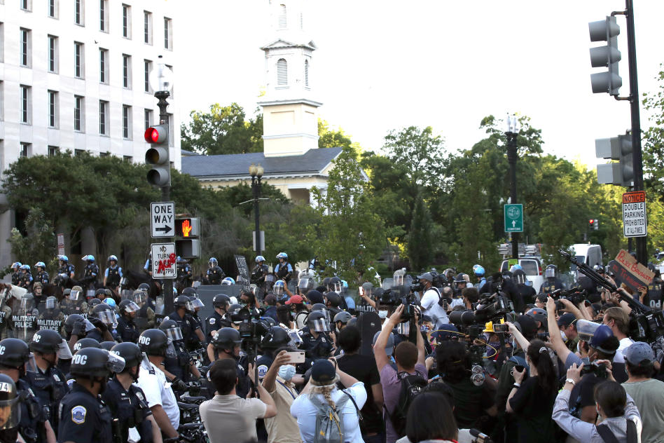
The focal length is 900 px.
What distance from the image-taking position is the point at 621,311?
8.01m

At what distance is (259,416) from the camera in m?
6.47

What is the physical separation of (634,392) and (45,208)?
1819 inches

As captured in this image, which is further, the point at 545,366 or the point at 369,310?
the point at 369,310

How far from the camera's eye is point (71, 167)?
49.8m

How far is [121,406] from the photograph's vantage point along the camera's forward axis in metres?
6.57

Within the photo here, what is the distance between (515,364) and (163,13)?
2376 inches

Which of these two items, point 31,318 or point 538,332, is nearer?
point 538,332

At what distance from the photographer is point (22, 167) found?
162 feet

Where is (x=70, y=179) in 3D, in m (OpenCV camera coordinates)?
(-14.34, -2.32, 49.35)

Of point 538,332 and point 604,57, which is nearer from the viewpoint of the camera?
point 538,332

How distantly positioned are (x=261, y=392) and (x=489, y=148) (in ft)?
224

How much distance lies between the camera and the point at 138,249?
51673 mm

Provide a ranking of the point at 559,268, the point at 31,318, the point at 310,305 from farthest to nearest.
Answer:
the point at 559,268
the point at 31,318
the point at 310,305

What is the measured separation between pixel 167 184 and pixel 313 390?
291 inches

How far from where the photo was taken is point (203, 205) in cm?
5908

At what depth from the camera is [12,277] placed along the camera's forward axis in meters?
29.3

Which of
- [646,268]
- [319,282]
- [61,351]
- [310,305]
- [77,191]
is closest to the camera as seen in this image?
[61,351]

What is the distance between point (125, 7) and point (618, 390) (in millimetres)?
59571

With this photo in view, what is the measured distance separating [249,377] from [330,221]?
20.3 m

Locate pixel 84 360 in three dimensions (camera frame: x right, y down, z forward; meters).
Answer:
(-1.67, 0.94, 6.06)

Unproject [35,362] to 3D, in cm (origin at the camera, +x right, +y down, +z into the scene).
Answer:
(-245, 116, 743)

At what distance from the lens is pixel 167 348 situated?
8.64 meters
